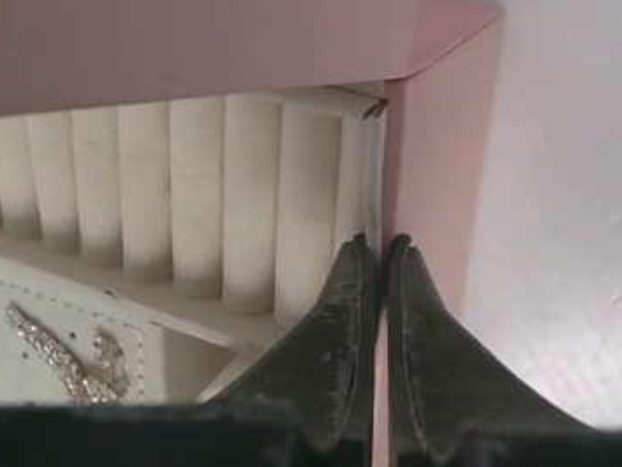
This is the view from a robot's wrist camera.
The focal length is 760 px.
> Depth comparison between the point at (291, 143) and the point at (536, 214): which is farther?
the point at (536, 214)
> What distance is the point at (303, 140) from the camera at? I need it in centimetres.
17.7 centimeters
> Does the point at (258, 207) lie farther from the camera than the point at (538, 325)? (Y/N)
N
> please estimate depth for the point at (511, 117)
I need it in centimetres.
20.4 centimeters
